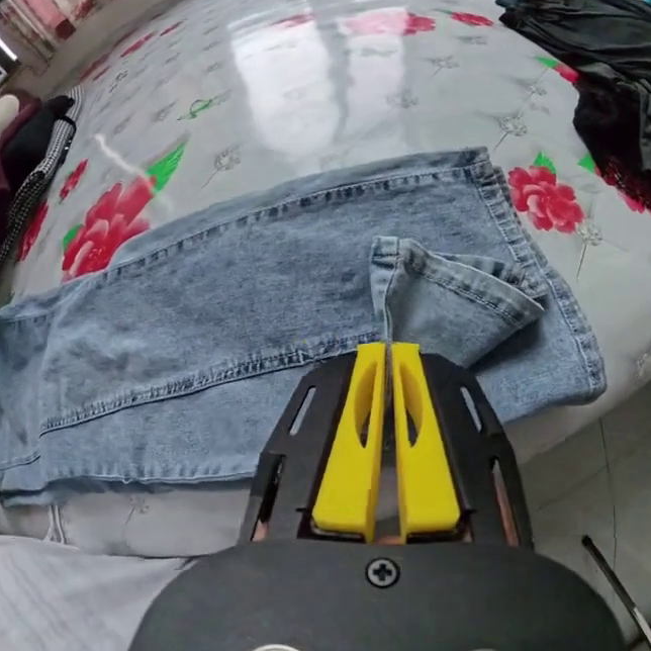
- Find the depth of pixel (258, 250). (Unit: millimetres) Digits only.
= 200
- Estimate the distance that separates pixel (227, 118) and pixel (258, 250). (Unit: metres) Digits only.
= 0.190
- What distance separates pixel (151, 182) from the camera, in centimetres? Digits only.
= 26.1
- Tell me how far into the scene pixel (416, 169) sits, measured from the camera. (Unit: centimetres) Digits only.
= 18.5
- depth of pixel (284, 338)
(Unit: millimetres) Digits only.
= 186
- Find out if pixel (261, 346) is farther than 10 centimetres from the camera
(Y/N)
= Y
